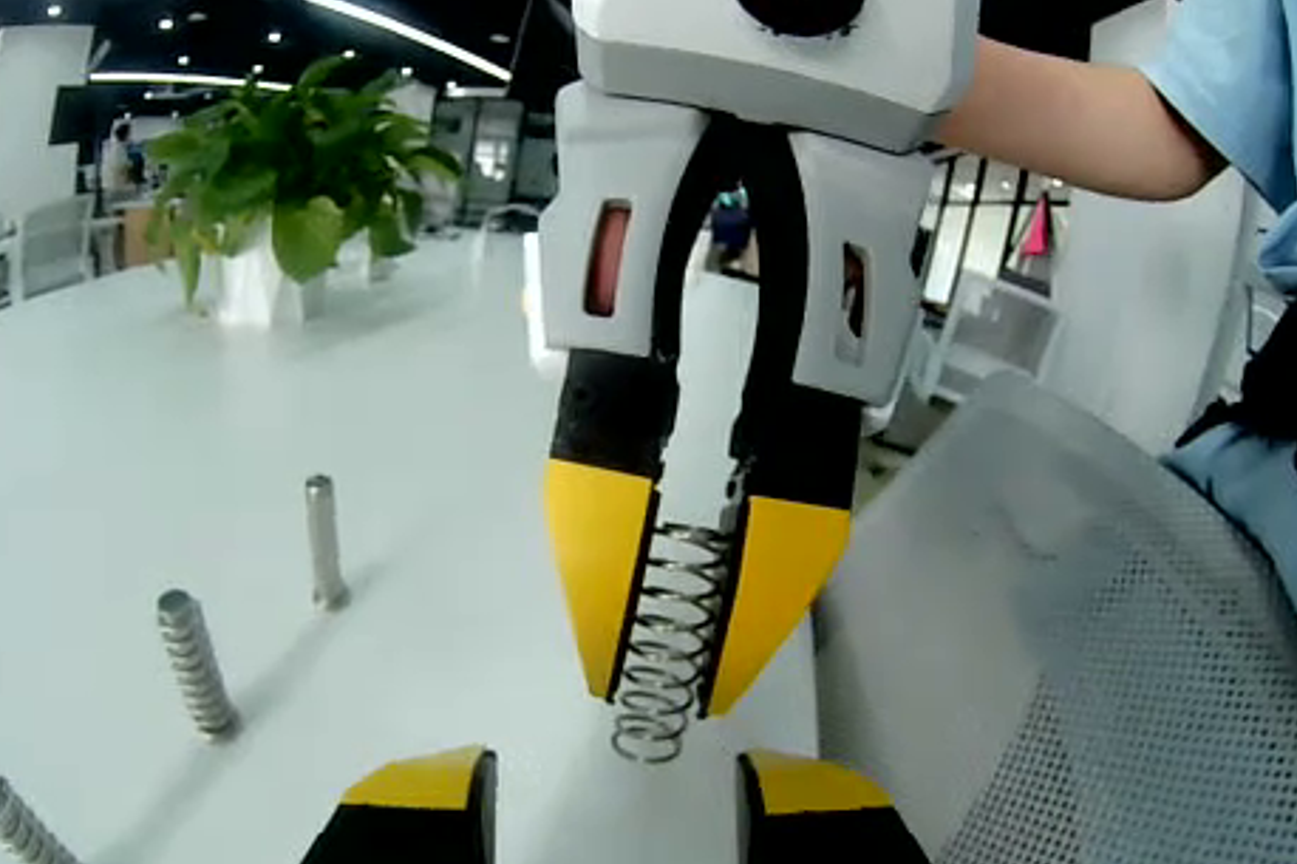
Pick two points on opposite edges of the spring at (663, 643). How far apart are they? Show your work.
Actual size ≈ 1.7 cm
Edges: (630, 636), (710, 653)
Size in pixels = √((710 - 630)² + (653 - 636)²) = 82 px
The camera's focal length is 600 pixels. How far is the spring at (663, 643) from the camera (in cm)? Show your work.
Distance from the camera = focal length · actual size / size in pixels = 600 · 1.7 / 82 = 12.4 cm
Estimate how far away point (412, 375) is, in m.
0.491
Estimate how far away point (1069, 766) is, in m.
0.138
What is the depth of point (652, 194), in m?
0.110
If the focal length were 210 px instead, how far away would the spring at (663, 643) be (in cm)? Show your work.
Distance from the camera = focal length · actual size / size in pixels = 210 · 1.7 / 82 = 4.4 cm
